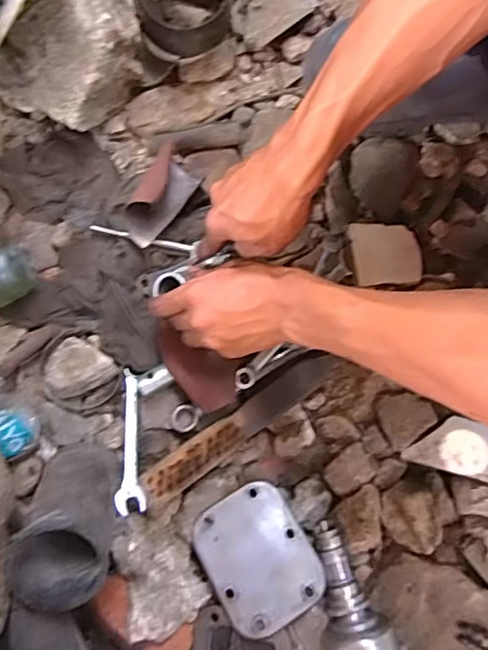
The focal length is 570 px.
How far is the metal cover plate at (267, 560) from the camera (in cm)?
52.3
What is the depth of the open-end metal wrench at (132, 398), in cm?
54.7
